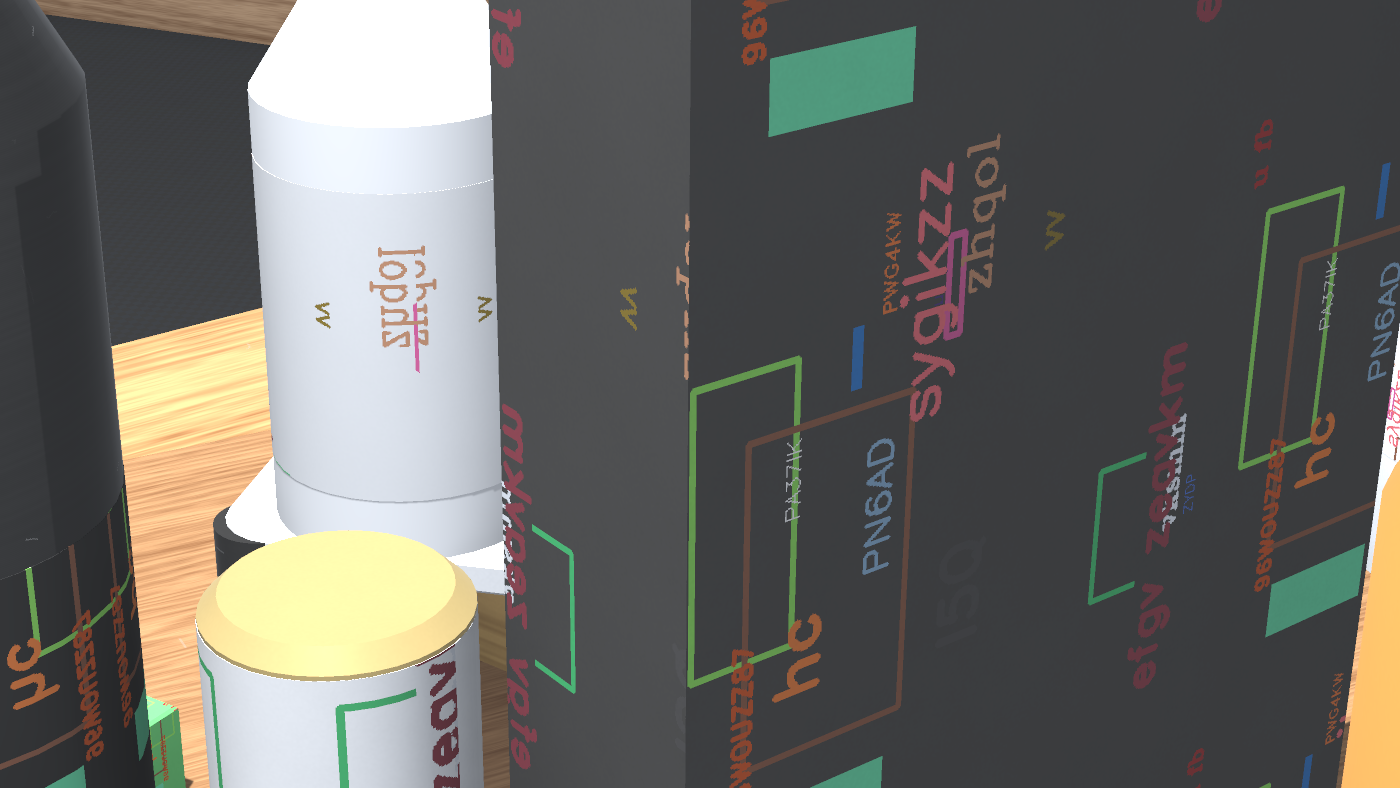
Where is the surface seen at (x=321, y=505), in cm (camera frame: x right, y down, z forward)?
(-8.5, 2.5, 55.6)

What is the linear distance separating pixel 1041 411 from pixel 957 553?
30 millimetres

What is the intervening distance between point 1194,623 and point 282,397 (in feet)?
0.673

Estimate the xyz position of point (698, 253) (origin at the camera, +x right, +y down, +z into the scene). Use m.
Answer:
(0.000, -0.022, 0.387)

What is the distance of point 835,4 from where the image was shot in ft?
1.271

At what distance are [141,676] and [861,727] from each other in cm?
14.1

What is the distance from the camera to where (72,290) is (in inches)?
16.96

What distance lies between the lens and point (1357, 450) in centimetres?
52.1

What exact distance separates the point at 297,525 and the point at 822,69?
0.728ft

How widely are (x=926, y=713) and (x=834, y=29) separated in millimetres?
139

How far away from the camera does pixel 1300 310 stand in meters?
0.491

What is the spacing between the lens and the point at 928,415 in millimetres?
433

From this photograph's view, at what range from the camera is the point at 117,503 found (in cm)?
45.9

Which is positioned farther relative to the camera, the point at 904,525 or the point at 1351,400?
the point at 1351,400

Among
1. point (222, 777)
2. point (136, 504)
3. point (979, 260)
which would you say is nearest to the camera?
point (979, 260)

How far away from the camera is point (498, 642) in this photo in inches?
27.48

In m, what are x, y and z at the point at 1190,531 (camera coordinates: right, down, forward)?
(0.097, 0.027, 0.494)

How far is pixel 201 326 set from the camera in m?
0.927

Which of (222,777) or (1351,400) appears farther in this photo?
(1351,400)

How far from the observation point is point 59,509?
0.438 m

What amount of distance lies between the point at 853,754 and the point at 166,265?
2555mm

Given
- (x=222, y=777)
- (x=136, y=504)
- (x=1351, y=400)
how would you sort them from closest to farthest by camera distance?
1. (x=222, y=777)
2. (x=1351, y=400)
3. (x=136, y=504)
